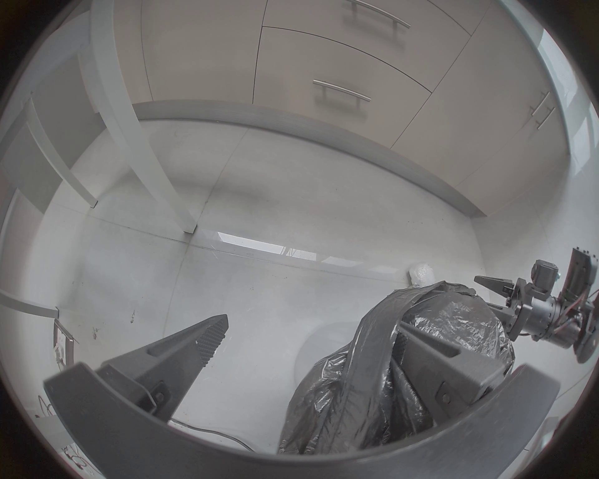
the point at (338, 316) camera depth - 31.3 cm
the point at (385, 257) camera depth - 40.4 cm
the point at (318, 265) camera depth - 34.9 cm
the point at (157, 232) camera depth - 28.6 cm
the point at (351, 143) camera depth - 50.1 cm
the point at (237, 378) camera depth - 22.3 cm
